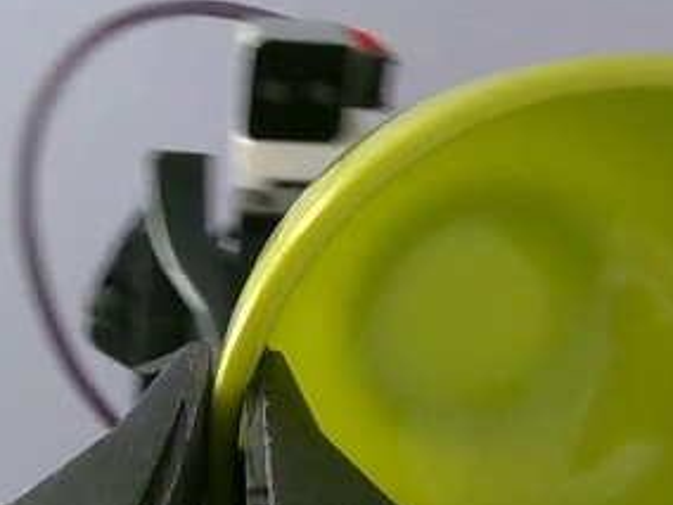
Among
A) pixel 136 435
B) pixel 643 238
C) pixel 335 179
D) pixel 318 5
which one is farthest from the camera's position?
pixel 318 5

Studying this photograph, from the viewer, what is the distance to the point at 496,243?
182 mm

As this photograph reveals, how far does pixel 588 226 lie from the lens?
0.177 meters

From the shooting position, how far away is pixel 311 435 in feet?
0.337

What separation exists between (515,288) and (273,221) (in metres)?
0.170

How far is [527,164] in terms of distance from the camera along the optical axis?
0.552 ft

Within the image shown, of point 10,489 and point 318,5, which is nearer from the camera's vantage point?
point 318,5

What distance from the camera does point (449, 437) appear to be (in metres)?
0.188

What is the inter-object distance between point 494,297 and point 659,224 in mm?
33

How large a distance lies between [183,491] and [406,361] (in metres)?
0.104

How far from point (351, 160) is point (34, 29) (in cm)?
74.0

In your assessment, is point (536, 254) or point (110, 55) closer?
point (536, 254)

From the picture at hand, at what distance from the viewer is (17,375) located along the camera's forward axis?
0.843 metres

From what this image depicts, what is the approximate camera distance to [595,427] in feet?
0.610

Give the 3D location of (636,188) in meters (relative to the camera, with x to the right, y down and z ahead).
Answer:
(0.052, -0.011, 0.168)

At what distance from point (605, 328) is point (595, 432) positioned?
0.021m

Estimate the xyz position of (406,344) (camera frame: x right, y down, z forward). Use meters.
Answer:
(0.013, 0.018, 0.186)

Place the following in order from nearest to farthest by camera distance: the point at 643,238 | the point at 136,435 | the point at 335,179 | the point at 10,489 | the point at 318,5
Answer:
the point at 136,435 → the point at 335,179 → the point at 643,238 → the point at 318,5 → the point at 10,489

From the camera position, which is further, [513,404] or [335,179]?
[513,404]

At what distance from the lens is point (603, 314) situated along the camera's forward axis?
184 millimetres

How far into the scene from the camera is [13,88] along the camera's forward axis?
0.807 m

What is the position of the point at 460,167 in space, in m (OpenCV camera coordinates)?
(0.022, -0.015, 0.168)

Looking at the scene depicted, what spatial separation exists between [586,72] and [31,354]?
0.784 m
